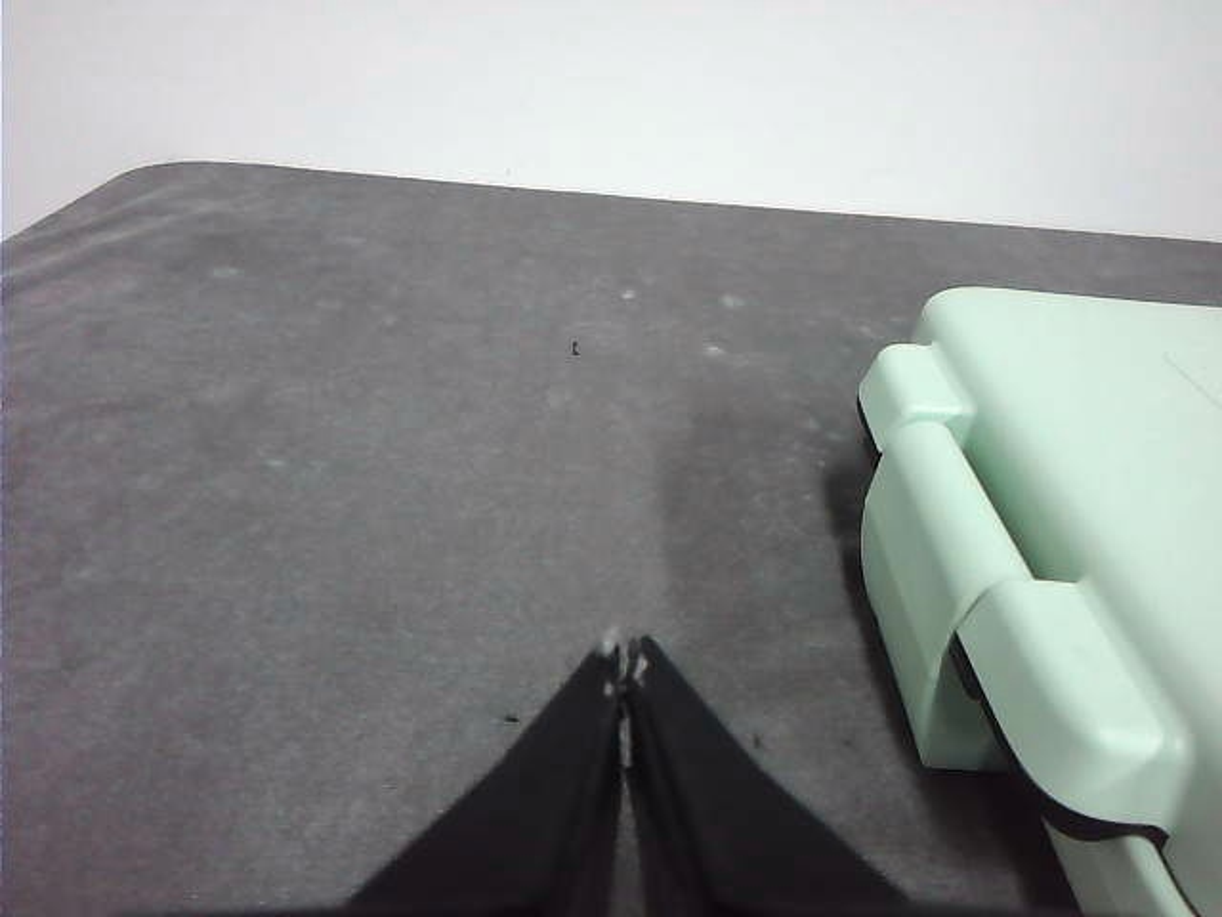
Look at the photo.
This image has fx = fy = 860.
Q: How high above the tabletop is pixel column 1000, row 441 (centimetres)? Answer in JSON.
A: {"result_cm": 7.8}
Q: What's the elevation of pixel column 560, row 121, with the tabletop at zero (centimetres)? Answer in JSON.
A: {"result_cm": 5.1}
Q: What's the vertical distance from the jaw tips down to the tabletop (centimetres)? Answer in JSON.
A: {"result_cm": 11.1}
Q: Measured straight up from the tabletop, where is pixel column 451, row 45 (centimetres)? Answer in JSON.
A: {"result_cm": 9.7}
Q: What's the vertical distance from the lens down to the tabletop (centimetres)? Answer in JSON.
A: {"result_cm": 20.4}
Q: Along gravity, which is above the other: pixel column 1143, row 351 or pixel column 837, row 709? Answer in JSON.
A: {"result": "pixel column 1143, row 351"}
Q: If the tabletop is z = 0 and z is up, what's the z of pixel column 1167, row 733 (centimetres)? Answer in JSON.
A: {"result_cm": 7.8}
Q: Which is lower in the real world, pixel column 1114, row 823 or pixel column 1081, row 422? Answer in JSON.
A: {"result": "pixel column 1114, row 823"}
